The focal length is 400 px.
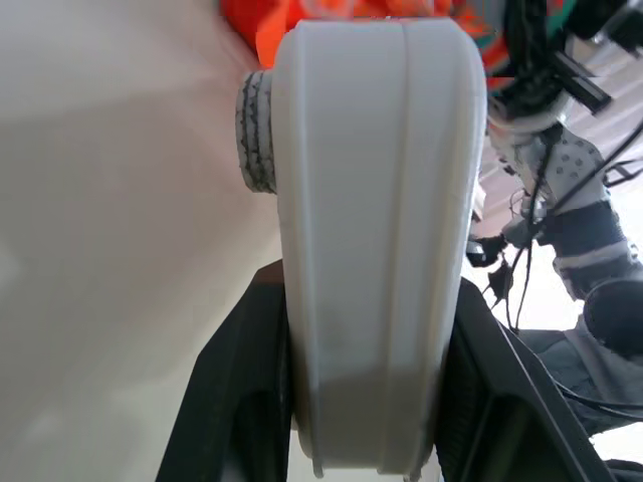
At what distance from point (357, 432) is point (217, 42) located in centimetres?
34.4

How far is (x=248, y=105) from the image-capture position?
0.067 m

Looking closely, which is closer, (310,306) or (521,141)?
(310,306)

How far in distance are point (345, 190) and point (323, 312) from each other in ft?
0.063

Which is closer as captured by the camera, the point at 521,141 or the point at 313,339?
the point at 313,339

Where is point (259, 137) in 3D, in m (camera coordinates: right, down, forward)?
(-0.010, -0.018, 0.066)

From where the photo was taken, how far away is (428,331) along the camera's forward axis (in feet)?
0.204

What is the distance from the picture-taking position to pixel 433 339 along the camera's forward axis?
6.3 centimetres

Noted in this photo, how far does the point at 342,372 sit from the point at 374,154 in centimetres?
3.5

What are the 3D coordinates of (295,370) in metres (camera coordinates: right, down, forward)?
(-0.004, 0.022, 0.067)

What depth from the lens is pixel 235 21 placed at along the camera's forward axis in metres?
0.360

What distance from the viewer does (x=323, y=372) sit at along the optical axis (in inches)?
2.57

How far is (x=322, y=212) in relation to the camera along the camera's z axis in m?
0.060

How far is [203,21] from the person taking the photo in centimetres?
33.1

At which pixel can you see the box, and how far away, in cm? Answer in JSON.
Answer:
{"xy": [378, 200], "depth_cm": 6.0}

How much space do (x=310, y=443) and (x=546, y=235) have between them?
36.0cm

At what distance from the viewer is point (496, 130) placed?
0.333m
